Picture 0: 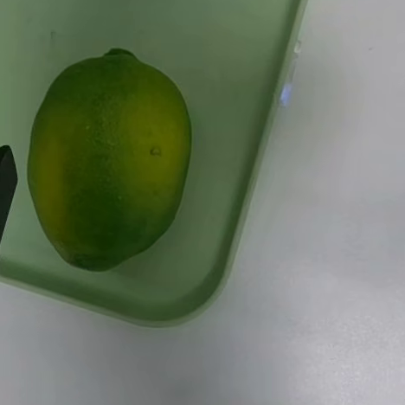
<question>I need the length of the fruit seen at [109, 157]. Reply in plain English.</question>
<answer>I make the fruit seen at [109, 157] about 85 mm.</answer>
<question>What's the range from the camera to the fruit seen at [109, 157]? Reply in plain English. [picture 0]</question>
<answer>Around 194 mm.</answer>
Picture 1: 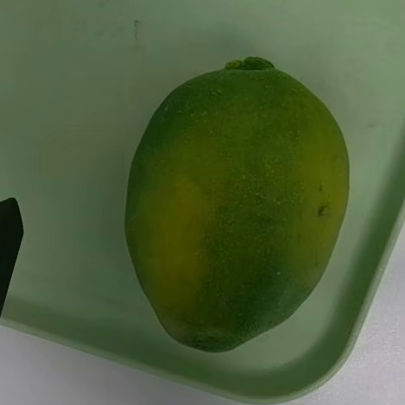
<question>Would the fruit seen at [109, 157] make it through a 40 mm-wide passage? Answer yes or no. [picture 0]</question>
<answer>No.</answer>
